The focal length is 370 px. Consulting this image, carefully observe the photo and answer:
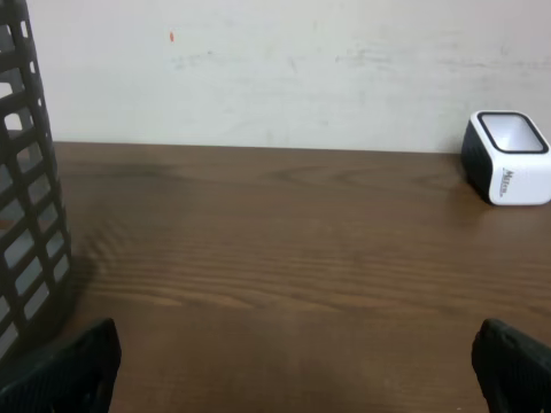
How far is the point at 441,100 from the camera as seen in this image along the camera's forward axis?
1.817ft

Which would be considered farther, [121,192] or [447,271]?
[121,192]

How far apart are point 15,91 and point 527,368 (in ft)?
0.936

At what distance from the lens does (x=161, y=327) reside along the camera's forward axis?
1.005ft

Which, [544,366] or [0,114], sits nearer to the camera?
[544,366]

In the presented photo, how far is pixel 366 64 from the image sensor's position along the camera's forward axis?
53.6 centimetres

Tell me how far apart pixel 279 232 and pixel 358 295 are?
12.1 cm

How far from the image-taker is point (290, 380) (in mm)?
265

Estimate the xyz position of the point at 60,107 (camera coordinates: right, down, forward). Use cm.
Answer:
(-35.2, -16.3, 62.3)

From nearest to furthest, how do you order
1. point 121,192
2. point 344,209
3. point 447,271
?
point 447,271 < point 344,209 < point 121,192

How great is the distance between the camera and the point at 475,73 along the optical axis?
1.737ft

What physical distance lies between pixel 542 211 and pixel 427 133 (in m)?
0.206

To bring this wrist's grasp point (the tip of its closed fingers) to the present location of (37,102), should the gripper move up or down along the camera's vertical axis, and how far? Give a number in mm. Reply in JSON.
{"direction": "up", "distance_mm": 103}

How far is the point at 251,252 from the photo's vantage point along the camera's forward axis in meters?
0.385

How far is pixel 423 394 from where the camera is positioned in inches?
9.93

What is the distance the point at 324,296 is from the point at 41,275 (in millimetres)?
222

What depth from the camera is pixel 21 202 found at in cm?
24.6

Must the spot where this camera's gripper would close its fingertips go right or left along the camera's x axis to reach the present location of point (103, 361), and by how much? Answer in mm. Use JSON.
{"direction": "left", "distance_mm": 45}

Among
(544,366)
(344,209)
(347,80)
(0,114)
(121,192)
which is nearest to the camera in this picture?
(544,366)

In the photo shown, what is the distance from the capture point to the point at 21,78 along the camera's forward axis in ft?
0.778

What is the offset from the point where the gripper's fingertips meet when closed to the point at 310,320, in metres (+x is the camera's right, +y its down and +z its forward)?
(0.026, 0.061, 0.214)

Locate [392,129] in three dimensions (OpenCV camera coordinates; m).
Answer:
(0.186, -0.123, 0.585)

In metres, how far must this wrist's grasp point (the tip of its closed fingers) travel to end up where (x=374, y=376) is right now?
0.203

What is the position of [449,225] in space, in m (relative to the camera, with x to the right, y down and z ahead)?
(0.201, 0.022, 0.421)

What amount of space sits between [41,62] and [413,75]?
0.568m

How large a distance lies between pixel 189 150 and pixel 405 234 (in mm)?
365

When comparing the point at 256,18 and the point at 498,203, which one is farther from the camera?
the point at 256,18
